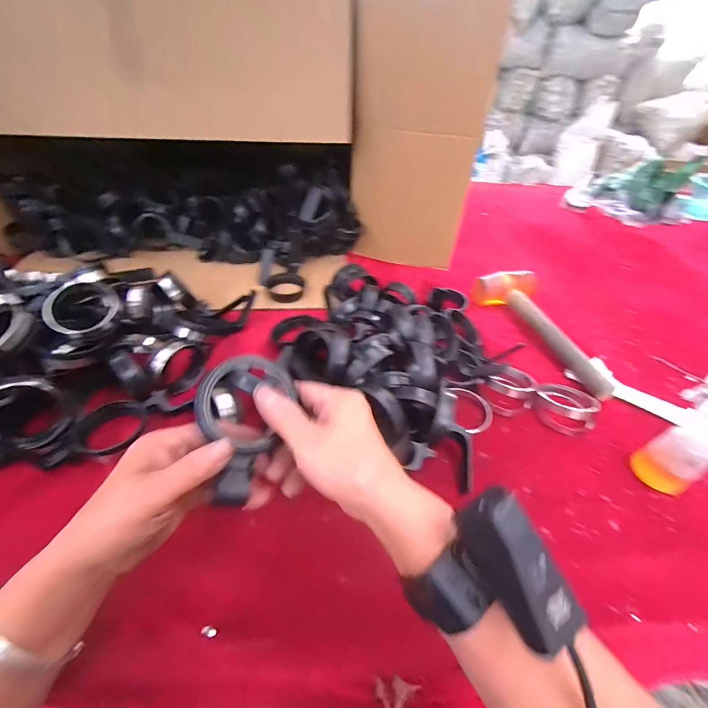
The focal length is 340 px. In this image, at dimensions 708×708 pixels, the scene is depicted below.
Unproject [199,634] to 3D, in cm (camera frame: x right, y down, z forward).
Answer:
(-12.5, 22.8, 27.8)

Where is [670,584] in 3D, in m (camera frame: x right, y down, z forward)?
(0.296, 0.215, 0.319)

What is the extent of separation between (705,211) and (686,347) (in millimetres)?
945

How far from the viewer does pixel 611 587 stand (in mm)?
313

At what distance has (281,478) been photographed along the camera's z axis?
24.3 cm

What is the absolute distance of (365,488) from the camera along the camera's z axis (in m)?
0.203

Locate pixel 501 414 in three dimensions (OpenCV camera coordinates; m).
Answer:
(0.200, 0.082, 0.464)

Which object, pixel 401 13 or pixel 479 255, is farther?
pixel 479 255

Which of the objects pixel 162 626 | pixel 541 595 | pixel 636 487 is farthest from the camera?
pixel 636 487

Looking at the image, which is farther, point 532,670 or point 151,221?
point 151,221

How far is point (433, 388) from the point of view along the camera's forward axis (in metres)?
0.402

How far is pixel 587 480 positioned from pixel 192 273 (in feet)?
2.342

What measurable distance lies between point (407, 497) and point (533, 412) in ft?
1.090

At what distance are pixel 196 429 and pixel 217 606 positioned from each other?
0.540ft

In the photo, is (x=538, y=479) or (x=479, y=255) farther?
(x=479, y=255)

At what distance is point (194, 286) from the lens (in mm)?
635

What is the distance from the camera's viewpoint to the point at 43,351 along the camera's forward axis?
415 mm

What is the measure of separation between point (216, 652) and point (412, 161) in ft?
2.372

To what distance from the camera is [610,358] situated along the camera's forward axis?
556mm

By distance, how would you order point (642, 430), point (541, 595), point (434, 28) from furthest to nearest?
point (434, 28), point (642, 430), point (541, 595)

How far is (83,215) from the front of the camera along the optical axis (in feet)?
2.162

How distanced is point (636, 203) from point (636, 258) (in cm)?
31.3

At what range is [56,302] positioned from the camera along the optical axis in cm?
41.7
